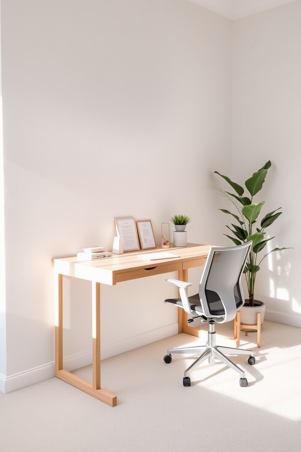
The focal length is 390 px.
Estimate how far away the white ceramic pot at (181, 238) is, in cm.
349.2
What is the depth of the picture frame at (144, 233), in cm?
340.0
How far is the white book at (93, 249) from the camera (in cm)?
289.6
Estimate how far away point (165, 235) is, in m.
3.500
